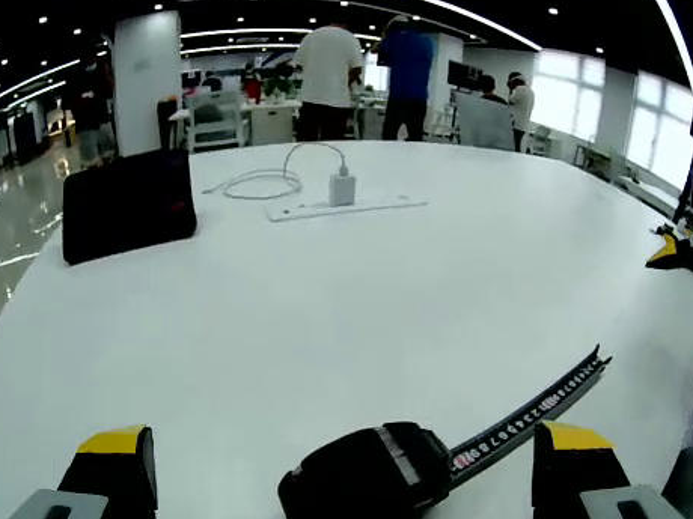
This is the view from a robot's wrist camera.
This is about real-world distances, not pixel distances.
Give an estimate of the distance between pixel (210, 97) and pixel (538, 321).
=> 3.06 m
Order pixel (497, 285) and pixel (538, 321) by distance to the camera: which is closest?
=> Pixel (538, 321)
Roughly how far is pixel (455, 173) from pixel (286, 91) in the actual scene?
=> 3.19 m
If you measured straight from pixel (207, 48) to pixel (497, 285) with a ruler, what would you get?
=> 7.01 m
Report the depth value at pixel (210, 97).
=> 2.49 m
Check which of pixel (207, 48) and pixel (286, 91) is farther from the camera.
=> Pixel (207, 48)
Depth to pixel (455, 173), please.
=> 0.82 m
